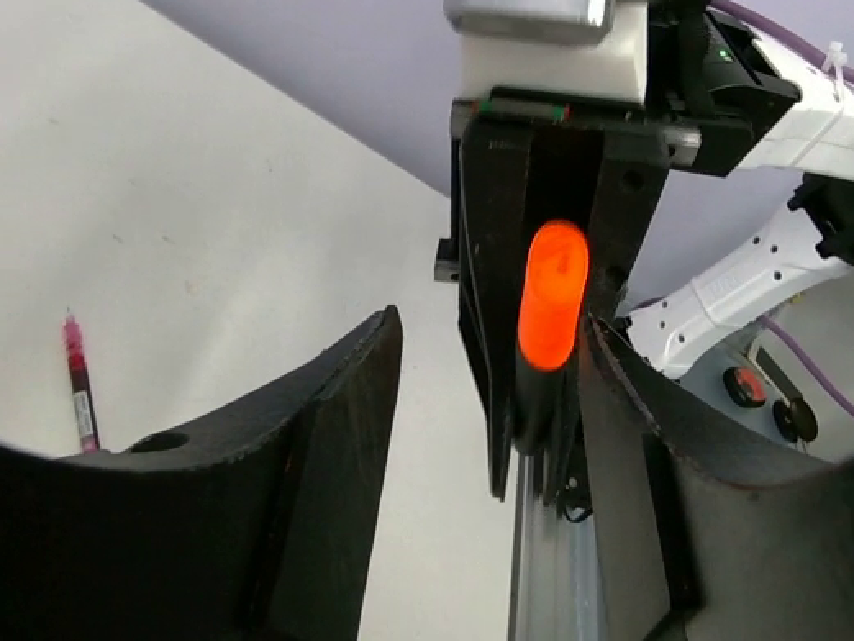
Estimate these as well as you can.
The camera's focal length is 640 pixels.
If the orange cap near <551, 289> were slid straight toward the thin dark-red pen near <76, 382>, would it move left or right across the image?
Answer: Left
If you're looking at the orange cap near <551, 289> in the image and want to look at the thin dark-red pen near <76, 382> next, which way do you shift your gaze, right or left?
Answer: Left
